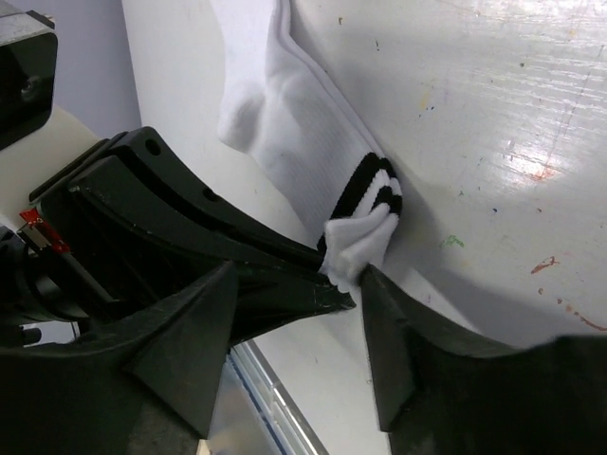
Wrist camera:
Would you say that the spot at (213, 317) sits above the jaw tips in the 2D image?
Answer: no
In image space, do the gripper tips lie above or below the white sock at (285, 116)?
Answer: below
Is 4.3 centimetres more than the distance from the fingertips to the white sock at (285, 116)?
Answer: no
